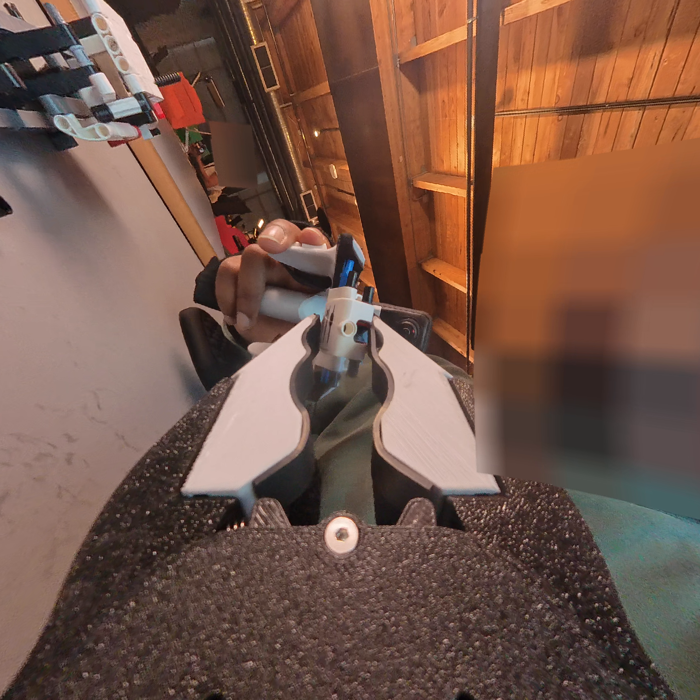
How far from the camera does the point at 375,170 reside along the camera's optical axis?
3905 millimetres

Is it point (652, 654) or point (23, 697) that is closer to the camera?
point (23, 697)

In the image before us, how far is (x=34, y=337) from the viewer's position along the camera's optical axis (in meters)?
0.120

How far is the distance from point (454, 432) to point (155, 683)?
6.8 centimetres

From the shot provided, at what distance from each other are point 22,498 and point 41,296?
0.093 m

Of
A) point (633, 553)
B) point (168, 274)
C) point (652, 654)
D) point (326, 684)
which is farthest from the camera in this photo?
point (168, 274)

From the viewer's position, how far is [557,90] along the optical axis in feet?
7.453

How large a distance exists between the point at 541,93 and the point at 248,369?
3.478 m

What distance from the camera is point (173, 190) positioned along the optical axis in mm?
493

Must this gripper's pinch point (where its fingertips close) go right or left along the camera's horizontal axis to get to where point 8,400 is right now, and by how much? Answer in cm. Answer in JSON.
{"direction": "left", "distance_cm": 11.5}

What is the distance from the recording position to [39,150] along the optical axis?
0.640 ft

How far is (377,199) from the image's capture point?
4.119 metres

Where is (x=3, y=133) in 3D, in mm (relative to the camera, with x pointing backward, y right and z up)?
(-168, -198, 124)

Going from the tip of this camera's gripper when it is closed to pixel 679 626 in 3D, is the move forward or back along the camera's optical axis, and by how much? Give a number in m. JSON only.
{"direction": "forward", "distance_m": 0.026}

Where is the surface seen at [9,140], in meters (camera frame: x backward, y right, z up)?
(-0.169, -0.196, 0.120)

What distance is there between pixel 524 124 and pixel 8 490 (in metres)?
3.646

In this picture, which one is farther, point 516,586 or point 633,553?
point 633,553

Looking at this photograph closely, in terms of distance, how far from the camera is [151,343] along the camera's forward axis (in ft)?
0.702

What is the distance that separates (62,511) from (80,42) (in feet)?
0.775

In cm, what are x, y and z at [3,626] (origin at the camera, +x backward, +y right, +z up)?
(-7.2, -8.4, -6.7)

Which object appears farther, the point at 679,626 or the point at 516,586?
the point at 679,626

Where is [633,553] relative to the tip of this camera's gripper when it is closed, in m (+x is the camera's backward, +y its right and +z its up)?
(-0.054, 0.200, -0.158)

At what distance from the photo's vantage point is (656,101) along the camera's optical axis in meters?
1.828

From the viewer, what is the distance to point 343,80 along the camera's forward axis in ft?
10.782

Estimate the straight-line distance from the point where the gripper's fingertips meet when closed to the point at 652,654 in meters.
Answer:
0.259

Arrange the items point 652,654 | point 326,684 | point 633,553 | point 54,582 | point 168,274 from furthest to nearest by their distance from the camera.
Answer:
point 168,274, point 633,553, point 652,654, point 54,582, point 326,684
